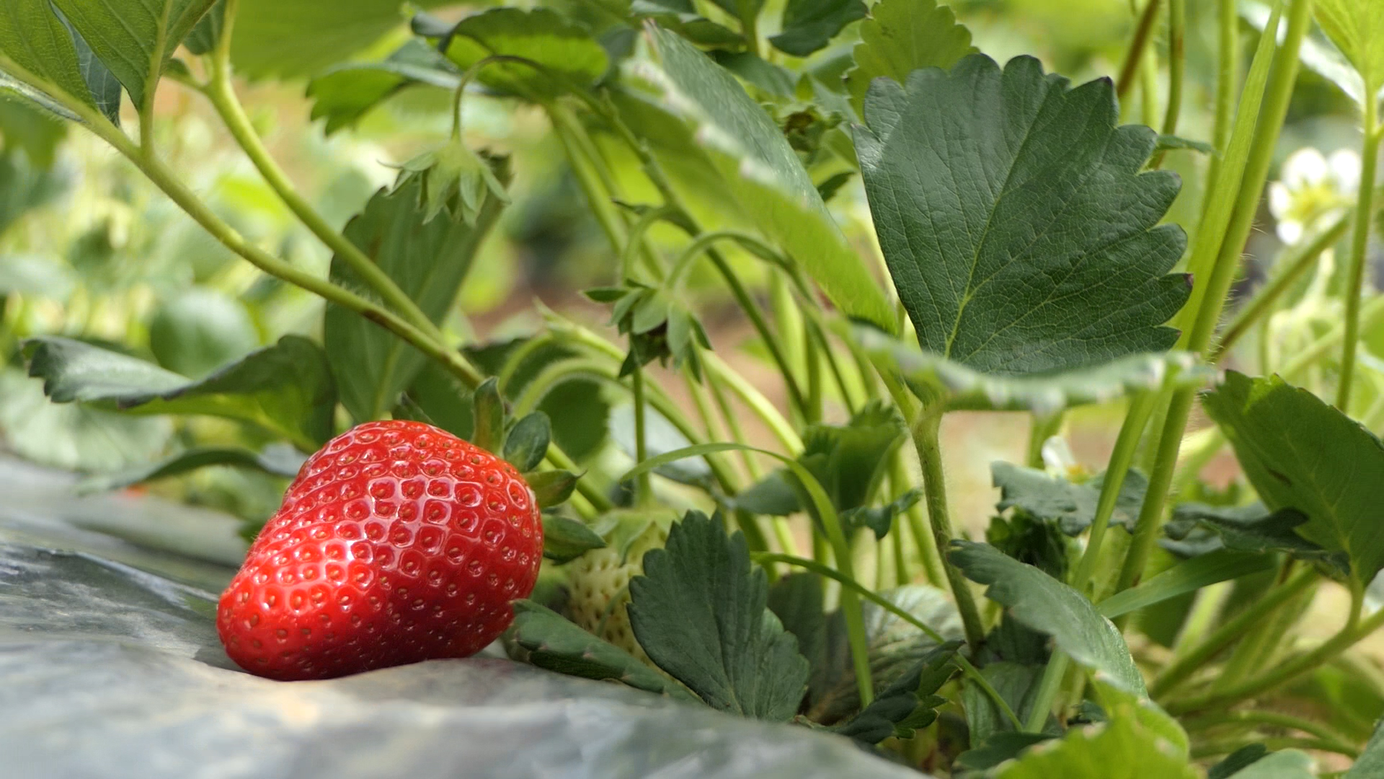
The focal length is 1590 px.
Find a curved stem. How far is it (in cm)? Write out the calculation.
Position in the image: (1229, 634)
Opposite edges: (1149, 693), (1312, 570)
Size in the image = sqrt((1312 - 1149)^2 + (693 - 570)^2) = 204 px
True size ≈ 3.2 cm
Distance from the camera = focal length * true size / size in the image = 1590 * 3.2 / 204 = 24.9 cm
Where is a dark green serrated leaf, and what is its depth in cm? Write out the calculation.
Position in the image: (1019, 218)
Opposite edges: (883, 79), (1152, 351)
Size in the image = sqrt((1152 - 883)^2 + (351 - 79)^2) = 383 px
True size ≈ 4.7 cm
Distance from the camera = focal length * true size / size in the image = 1590 * 4.7 / 383 = 19.5 cm
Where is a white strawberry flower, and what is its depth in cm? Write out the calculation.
Position in the image: (1312, 190)
Opposite edges: (1278, 223), (1355, 153)
Size in the image = sqrt((1355 - 1278)^2 + (223 - 153)^2) = 104 px
True size ≈ 2.3 cm
Distance from the camera = focal length * true size / size in the image = 1590 * 2.3 / 104 = 35.2 cm
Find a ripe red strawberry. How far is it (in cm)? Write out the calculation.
Position in the image: (385, 557)
Opposite edges: (222, 635), (529, 488)
Size in the image = sqrt((529 - 222)^2 + (635 - 488)^2) = 340 px
True size ≈ 4.4 cm
Distance from the camera = focal length * true size / size in the image = 1590 * 4.4 / 340 = 20.6 cm
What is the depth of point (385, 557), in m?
0.203
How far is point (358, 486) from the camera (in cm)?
21.0
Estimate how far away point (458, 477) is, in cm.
21.2
